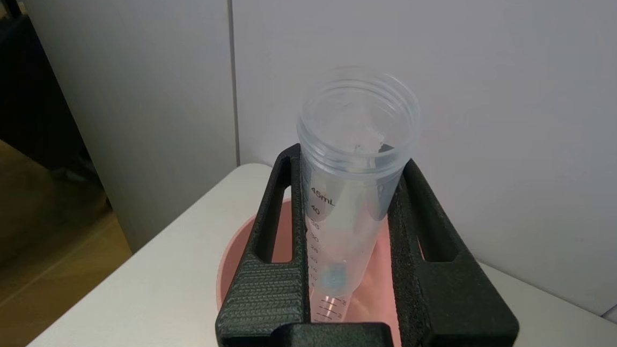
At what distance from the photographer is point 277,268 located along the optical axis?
0.079m

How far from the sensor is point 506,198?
0.290 metres

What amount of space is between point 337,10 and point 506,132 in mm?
157

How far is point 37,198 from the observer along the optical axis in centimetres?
132.7

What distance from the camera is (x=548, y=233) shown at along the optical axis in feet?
0.952

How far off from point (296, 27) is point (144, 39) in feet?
0.656

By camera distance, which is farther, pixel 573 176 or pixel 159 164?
pixel 159 164

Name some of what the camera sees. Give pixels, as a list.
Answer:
- pink bowl [237, 260]

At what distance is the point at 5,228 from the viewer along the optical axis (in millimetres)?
1216

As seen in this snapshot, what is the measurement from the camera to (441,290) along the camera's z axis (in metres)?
0.071

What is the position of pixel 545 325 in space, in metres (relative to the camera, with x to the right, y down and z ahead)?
(0.211, 0.135, 0.303)

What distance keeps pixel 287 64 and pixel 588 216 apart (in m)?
0.276

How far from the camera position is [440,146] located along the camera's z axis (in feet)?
0.953

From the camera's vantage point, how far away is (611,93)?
208 mm

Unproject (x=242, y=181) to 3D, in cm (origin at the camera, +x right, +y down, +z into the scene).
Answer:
(-7.7, 0.9, 41.0)

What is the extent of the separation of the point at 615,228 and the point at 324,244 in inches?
10.43

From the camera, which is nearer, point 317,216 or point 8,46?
point 317,216

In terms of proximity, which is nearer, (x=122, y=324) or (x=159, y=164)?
(x=122, y=324)
